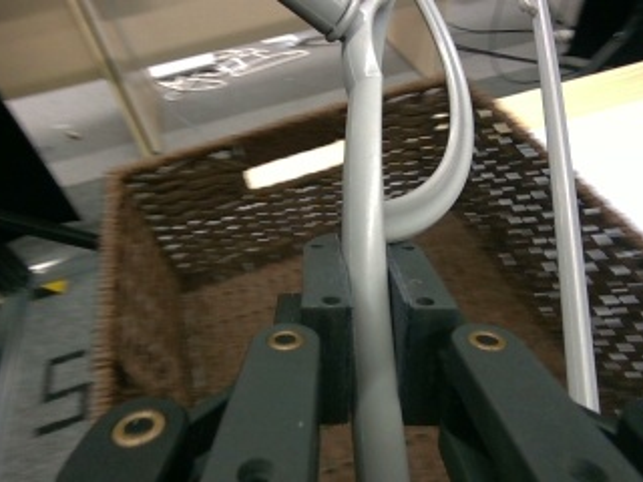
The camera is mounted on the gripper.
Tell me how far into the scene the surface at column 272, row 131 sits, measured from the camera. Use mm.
Approximately 302 mm
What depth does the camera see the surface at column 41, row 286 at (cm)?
Approximately 126.7 cm
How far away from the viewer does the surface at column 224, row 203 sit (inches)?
Approximately 13.0 in
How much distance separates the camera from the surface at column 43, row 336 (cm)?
Approximately 114.8 cm
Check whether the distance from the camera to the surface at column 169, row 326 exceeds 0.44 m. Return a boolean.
False
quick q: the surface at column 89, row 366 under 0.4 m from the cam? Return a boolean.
False
